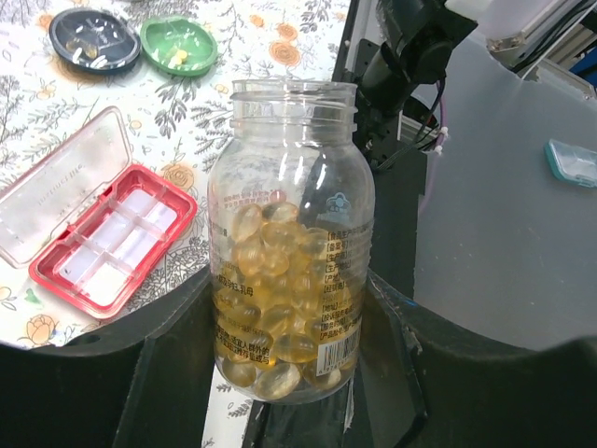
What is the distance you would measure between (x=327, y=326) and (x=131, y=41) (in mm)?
353

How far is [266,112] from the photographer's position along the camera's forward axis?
0.311ft

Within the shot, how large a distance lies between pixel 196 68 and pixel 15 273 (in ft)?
0.791

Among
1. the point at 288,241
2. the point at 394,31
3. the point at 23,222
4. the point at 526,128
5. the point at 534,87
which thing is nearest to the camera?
the point at 288,241

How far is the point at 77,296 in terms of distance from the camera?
248mm

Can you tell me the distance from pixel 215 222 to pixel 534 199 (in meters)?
0.523

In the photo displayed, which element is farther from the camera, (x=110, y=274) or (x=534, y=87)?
(x=534, y=87)

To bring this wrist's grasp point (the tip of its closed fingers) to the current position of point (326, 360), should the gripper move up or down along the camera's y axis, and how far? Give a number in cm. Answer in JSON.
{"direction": "down", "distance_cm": 2.1}

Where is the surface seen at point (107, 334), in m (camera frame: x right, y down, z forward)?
(-0.039, 0.023, 0.077)

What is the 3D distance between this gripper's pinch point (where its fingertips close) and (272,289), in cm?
5.0

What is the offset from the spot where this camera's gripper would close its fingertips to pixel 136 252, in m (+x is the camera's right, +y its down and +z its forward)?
(-0.118, 0.001, 0.132)

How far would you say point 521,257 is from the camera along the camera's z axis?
0.436 metres

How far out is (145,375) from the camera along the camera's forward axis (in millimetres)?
70

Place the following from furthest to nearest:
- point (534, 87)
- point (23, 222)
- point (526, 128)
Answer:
point (534, 87)
point (526, 128)
point (23, 222)

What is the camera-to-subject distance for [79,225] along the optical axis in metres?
0.261

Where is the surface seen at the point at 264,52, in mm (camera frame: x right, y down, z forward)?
(-31, -204, 425)

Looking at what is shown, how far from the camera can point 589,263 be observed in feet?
1.564

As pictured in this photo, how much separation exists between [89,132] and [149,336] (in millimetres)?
290

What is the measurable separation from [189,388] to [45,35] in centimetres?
37.9

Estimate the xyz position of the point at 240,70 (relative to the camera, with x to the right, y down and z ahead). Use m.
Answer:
(-0.056, -0.172, 0.400)

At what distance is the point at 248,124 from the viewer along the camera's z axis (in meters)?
0.098

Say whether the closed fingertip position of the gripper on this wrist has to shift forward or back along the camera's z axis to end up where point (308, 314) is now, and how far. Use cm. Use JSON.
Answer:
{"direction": "back", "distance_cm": 4.8}

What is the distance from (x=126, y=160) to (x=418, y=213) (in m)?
0.301

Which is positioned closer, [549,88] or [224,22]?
[224,22]

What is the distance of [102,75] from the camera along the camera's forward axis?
330 millimetres

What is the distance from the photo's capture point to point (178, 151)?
1.089 feet

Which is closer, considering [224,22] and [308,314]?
[308,314]
